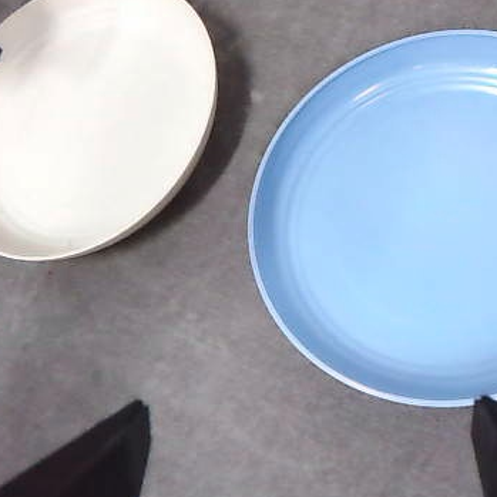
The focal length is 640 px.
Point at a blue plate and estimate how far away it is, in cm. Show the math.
Position in the image: (456, 210)
Endpoints: (454, 32), (454, 405)
Apparent size = 405 − 32 = 373 px
Actual size ≈ 19.9 cm
Depth = focal length × actual size ÷ apparent size = 640 × 19.9 ÷ 373 = 34.1 cm
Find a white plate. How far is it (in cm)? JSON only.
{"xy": [66, 143], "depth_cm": 42.2}
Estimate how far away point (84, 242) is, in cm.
37.9
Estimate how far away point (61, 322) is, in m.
0.391
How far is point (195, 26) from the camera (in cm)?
39.8
